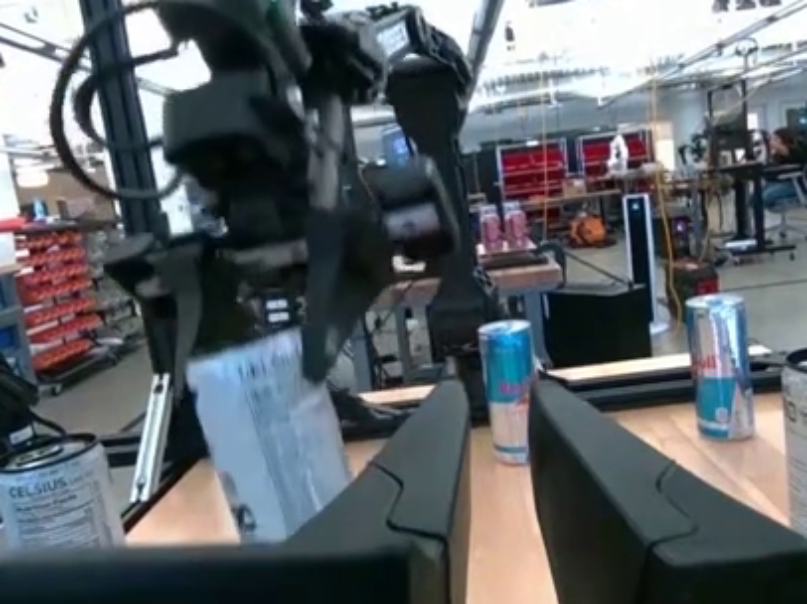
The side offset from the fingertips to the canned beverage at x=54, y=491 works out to 9 in to the left.
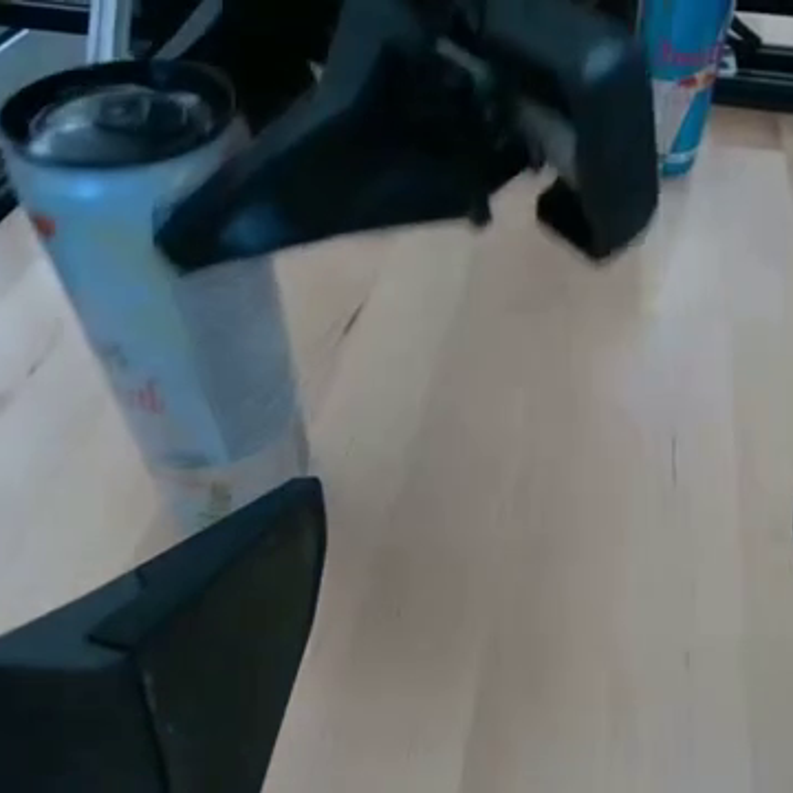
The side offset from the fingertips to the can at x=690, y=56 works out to 4 in to the right.
